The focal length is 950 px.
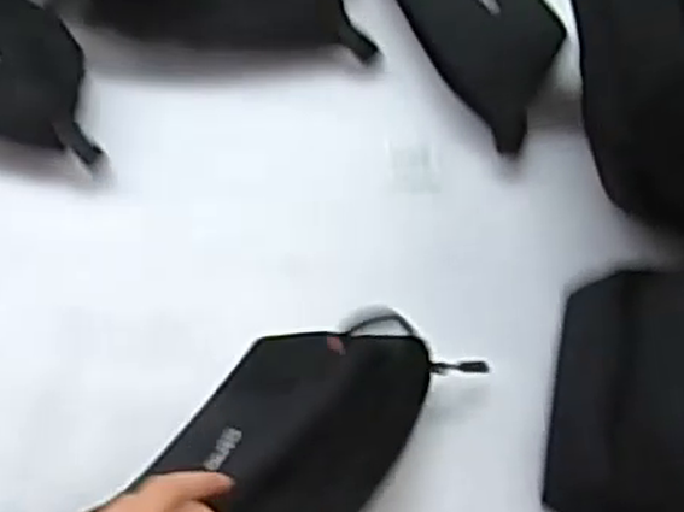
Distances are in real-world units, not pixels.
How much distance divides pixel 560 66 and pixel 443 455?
11.36 inches

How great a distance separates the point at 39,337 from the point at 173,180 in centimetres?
14.0

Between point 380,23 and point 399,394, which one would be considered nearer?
point 399,394

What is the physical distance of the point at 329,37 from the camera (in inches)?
28.04

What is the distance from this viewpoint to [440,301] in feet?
2.113

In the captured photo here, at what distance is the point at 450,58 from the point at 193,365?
0.292 metres

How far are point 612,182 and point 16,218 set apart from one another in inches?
16.01

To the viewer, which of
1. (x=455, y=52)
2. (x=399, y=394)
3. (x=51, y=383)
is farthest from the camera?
(x=455, y=52)

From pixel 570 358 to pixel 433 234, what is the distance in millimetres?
129

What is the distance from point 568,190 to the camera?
66.3cm

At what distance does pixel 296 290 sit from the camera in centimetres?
65.4

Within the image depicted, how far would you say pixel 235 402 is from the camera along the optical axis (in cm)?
55.0

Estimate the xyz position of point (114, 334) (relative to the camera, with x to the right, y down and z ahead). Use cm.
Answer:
(-15.1, 5.2, 63.8)

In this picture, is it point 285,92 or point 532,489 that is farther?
point 285,92

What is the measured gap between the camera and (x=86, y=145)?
2.180 ft

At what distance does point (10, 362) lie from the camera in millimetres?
621

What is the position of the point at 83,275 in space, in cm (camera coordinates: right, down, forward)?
(-17.4, 1.3, 64.7)

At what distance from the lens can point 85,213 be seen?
0.658m

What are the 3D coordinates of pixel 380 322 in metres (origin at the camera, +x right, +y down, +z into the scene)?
(0.023, 0.039, 0.558)

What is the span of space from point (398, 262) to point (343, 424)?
0.169 meters

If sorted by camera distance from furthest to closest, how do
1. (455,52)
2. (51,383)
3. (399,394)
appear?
1. (455,52)
2. (51,383)
3. (399,394)

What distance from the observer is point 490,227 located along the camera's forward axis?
65.9 cm

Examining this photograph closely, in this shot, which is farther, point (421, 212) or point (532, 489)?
point (421, 212)
